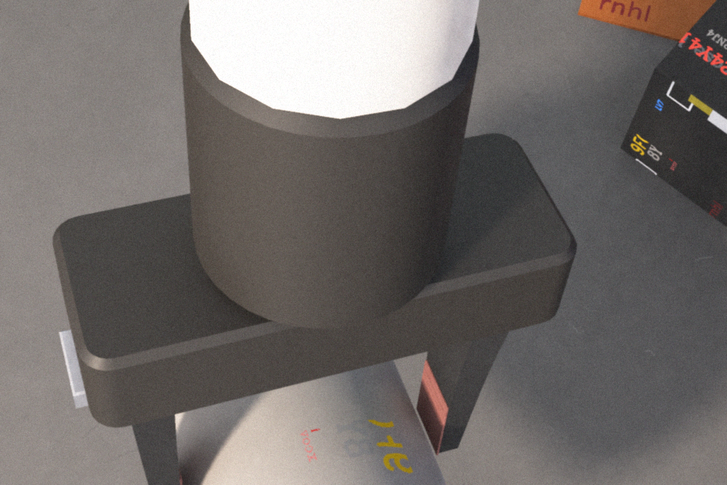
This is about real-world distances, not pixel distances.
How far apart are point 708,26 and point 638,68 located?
7.8 centimetres

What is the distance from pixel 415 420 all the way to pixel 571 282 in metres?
0.187

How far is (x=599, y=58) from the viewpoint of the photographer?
0.554m

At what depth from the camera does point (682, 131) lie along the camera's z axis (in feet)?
1.601

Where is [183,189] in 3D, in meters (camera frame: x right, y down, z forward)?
(-0.080, -0.023, 0.531)

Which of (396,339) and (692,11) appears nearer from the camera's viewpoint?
(396,339)

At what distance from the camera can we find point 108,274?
259 mm

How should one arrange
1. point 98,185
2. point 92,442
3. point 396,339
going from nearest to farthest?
point 396,339, point 92,442, point 98,185

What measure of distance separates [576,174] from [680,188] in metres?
0.045

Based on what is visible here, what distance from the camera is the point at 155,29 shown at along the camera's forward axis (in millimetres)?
561

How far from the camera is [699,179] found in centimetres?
50.7

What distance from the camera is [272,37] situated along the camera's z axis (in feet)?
0.640

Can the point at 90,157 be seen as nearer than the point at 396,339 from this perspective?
No

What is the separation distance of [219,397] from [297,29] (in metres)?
0.103

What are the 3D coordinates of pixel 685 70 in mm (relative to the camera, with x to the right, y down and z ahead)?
(126, -67, 467)

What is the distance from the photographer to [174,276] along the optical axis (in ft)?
0.853

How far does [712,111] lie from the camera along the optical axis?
18.21 inches

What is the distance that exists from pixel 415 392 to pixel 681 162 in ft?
0.488

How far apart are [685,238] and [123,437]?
0.254 m

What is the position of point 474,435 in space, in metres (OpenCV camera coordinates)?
(0.045, 0.079, 0.489)

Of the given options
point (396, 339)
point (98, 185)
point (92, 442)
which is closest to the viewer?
point (396, 339)

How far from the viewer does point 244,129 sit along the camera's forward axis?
211 mm
